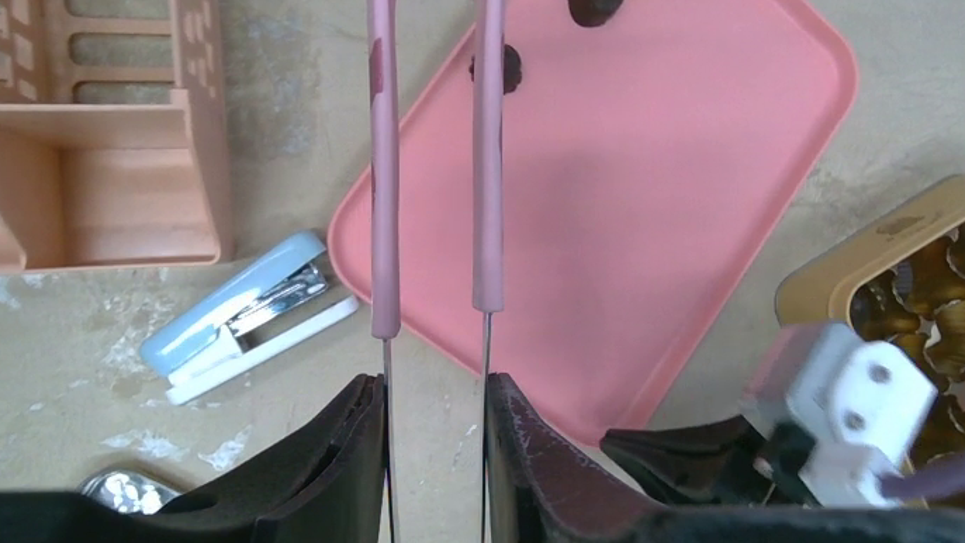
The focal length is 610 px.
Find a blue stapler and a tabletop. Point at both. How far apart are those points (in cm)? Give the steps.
Blue stapler: pixel (251, 318), depth ≈ 30.3 cm
Tabletop: pixel (47, 349), depth ≈ 30.6 cm
Difference in the image plane ≈ 10.7 cm
Depth difference = 30.6 − 30.3 = 0.3 cm
Distance = √(difference in the image plane² + depth difference²) = √(10.7² + 0.3²) = 10.7 cm
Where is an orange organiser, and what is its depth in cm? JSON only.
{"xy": [47, 194], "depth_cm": 28.5}
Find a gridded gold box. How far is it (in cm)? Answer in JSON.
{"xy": [839, 279], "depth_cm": 35.6}
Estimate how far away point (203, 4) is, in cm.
28.4
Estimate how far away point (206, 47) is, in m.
0.28
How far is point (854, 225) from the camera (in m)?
0.40
